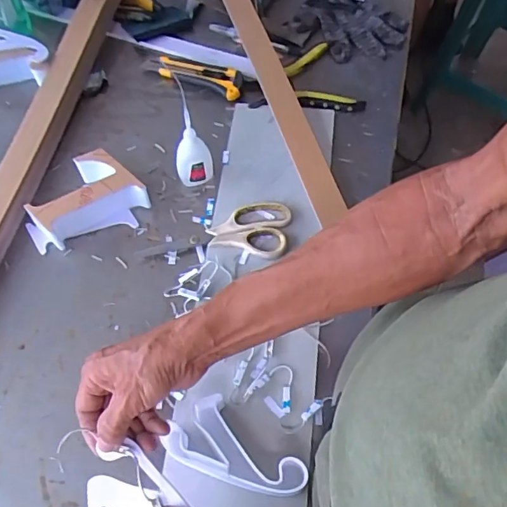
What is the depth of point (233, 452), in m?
0.45
